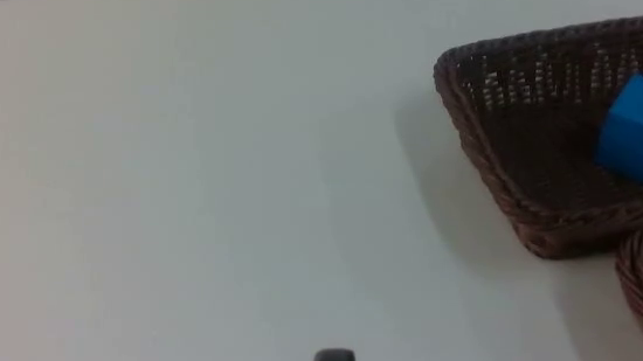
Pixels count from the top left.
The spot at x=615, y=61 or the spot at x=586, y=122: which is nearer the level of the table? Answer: the spot at x=586, y=122
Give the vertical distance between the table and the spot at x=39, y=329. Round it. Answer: 0 centimetres
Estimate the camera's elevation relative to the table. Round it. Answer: 40 centimetres
